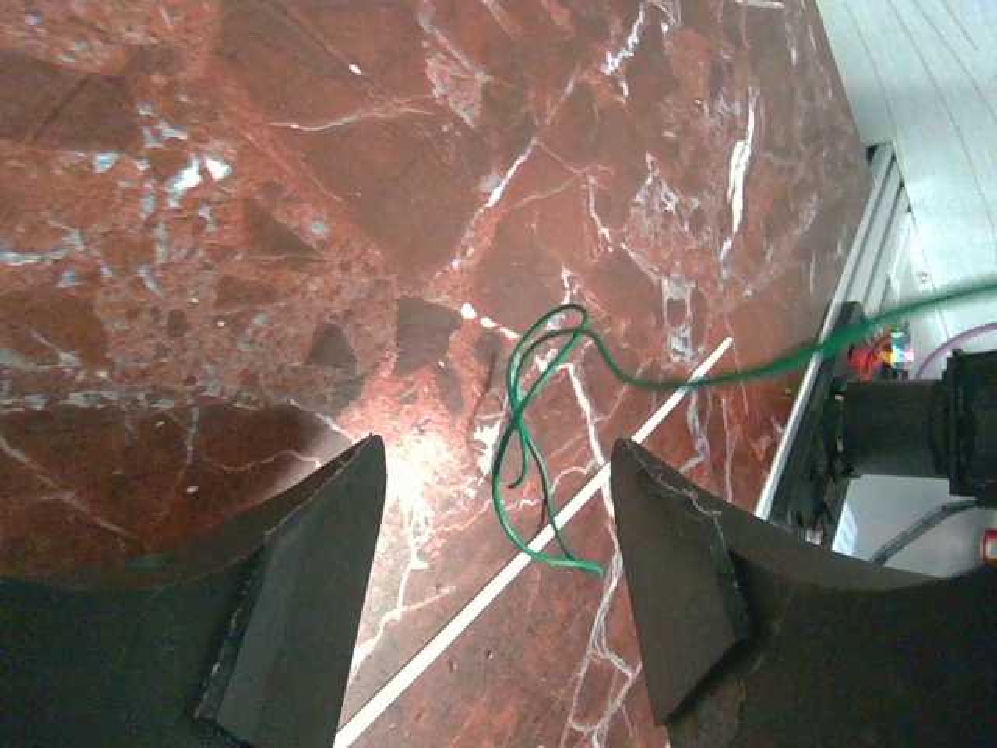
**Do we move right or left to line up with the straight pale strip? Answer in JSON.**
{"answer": "left"}

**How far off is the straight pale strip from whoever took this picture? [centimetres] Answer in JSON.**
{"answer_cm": 18.9}

